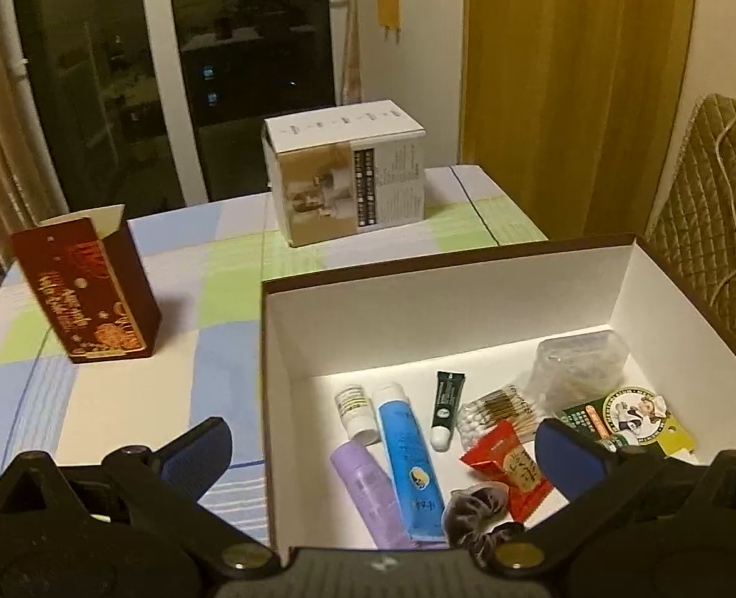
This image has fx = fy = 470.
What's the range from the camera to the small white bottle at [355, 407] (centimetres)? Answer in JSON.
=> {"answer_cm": 36.7}
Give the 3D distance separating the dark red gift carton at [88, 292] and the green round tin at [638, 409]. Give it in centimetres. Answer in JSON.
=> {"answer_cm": 52.4}
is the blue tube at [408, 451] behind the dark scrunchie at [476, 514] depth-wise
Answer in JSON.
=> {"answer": true}
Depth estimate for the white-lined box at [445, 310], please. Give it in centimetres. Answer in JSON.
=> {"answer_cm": 40.0}
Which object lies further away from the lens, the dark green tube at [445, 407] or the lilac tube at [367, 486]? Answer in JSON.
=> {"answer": "dark green tube"}
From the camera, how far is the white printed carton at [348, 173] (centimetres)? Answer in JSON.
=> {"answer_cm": 54.5}
